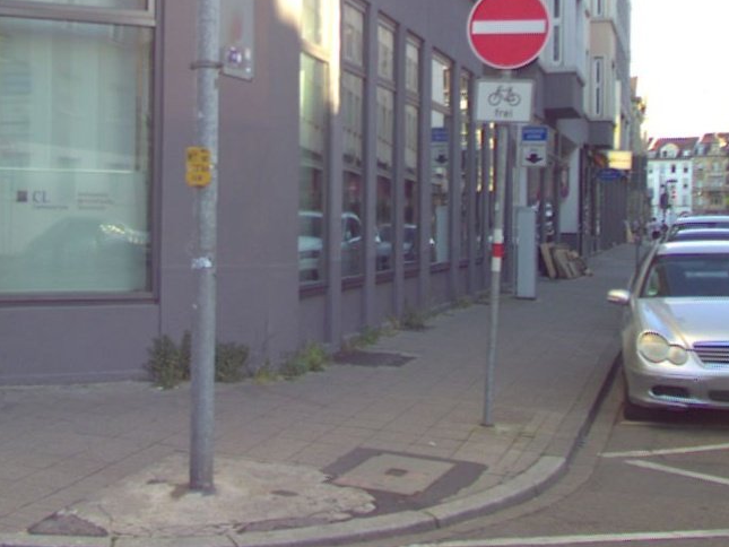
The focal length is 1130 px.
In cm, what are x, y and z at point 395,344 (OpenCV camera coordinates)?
(31, 78, 1320)

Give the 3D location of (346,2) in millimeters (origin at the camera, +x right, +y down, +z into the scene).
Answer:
(-213, -2825, 12069)

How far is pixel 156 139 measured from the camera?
30.7 feet

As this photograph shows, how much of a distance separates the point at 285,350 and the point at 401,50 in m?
5.59

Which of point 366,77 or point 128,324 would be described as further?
point 366,77

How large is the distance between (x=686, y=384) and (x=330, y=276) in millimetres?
3909

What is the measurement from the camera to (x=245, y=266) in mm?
9709

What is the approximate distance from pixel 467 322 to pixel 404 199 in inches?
93.5

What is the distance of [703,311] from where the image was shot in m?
9.57

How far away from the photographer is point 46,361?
352 inches

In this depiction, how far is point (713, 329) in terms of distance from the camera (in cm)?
918

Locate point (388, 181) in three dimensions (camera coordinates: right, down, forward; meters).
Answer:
(0.27, -1.14, 14.41)

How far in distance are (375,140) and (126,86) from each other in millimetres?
4257

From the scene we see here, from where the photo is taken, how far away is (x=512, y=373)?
37.3ft

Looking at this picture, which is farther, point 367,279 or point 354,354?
point 367,279

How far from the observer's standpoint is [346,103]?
1208 centimetres

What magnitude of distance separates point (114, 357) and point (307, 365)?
6.64 ft

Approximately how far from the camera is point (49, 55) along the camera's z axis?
363 inches

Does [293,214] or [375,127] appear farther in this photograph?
[375,127]

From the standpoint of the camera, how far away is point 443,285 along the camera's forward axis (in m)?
17.8

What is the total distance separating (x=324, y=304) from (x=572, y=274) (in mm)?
19217

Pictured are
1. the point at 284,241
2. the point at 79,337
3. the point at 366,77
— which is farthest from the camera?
the point at 366,77

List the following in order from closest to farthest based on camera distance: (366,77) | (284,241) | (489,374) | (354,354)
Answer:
(284,241)
(489,374)
(354,354)
(366,77)
